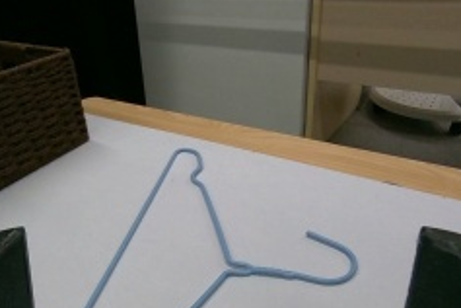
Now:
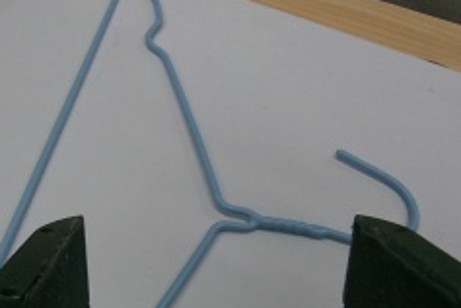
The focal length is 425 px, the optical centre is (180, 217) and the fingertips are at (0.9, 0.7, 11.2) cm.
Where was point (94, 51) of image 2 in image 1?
[158, 185]
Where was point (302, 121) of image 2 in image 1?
[287, 217]
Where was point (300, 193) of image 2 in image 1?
[281, 255]
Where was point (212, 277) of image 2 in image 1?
[221, 299]
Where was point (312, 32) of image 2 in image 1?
[301, 168]
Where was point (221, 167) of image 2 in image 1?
[232, 243]
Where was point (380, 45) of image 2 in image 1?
[347, 173]
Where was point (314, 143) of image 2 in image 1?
[294, 228]
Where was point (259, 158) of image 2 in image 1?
[257, 237]
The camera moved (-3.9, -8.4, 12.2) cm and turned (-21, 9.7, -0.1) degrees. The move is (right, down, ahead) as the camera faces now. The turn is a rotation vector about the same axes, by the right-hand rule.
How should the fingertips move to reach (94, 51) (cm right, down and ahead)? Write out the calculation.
Match in image 1: (158, 185)
Lens distortion: small
With the camera's turn undone = (158, 185) rotated by (21, -9.7, 0.1) degrees = (78, 12)
Shift in y = 12 − 51 = -39 px
Pixels from centre = 12 − 217 = -205 px
Depth = (focal length × move down − pixels from centre × move ahead) ÷ shift = (425 × (-8.4) − (-205) × 12.2) ÷ (-39) = (-3570 − (-2501)) ÷ (-39) = -1069 ÷ (-39) = 27.4 cm
Right of the camera = (x − centre x) × depth ÷ focal length = (94 − 180) × 27.4 ÷ 425 = -5.5 cm
Down from the camera = (y − centre y) × depth ÷ focal length = (51 − 217) × 27.4 ÷ 425 = -10.7 cm
Offset = (right, down, depth) − fingertips = (-5.5, -10.7, 27.4) − (0.9, 0.7, 11.2) = (-6.4, -11.4, 16.2) cm
Between the fingers? no
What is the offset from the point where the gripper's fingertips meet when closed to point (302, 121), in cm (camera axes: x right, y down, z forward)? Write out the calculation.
Match in image 1: (287, 217)
Lens distortion: small
With the camera's turn undone = (287, 217) rotated by (21, -9.7, 0.1) degrees = (217, 56)
Shift in x = 217 − 302 = -85 px
Pixels from centre = 217 − 180 = 37 px
Depth = (focal length × move right − pixels from centre × move ahead) ÷ shift = (425 × (-3.9) − 37 × 12.2) ÷ (-85) = (-1657.5 − 451.4) ÷ (-85) = -2108.9 ÷ (-85) = 24.8 cm
Right of the camera = (x − centre x) × depth ÷ focal length = (302 − 180) × 24.8 ÷ 425 = 7.1 cm
Down from the camera = (y − centre y) × depth ÷ focal length = (121 − 217) × 24.8 ÷ 425 = -5.6 cm
Offset = (right, down, depth) − fingertips = (7.1, -5.6, 24.8) − (0.9, 0.7, 11.2) = (6.2, -6.3, 13.6) cm
Between the fingers? no
